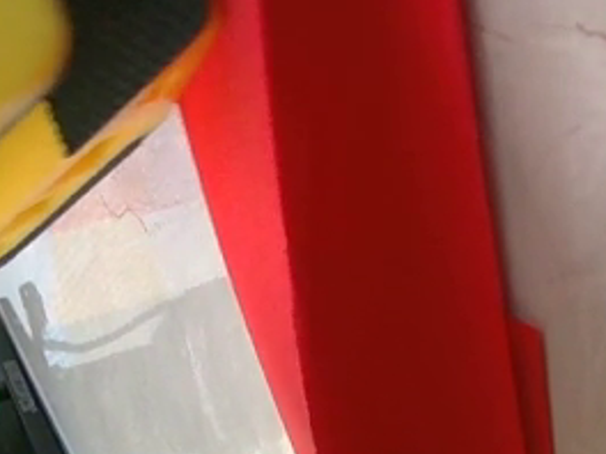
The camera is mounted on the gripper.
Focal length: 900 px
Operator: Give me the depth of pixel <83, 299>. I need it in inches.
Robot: 9.9
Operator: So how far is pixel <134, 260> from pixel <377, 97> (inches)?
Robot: 4.8
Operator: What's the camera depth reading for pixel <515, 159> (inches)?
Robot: 2.8
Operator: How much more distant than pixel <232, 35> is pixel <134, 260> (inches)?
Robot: 4.1
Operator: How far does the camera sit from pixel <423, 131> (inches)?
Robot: 2.8
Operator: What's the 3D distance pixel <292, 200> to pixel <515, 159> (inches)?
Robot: 0.7
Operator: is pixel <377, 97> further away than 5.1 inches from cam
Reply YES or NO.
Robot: NO
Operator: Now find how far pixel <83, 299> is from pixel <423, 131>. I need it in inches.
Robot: 7.6
